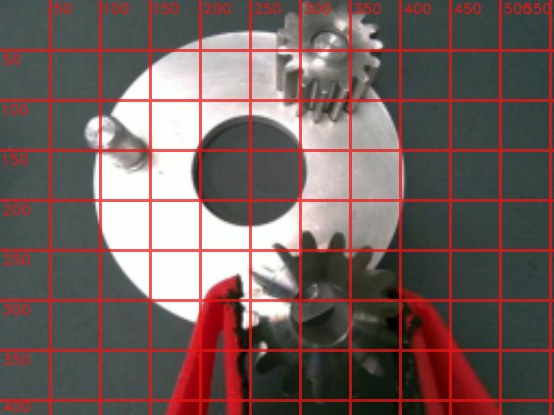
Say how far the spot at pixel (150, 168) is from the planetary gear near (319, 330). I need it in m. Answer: 0.098 metres
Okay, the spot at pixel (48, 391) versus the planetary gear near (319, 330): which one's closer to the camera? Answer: the planetary gear near (319, 330)
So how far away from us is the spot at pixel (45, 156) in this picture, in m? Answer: 0.148 metres
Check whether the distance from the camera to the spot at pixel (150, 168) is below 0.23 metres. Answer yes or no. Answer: yes
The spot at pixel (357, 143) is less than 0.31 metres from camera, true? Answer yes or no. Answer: yes
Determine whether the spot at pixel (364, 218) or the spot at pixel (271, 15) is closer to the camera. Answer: the spot at pixel (364, 218)
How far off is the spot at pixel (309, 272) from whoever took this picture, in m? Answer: 0.084 metres
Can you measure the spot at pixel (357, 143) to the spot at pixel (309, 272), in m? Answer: 0.078 metres
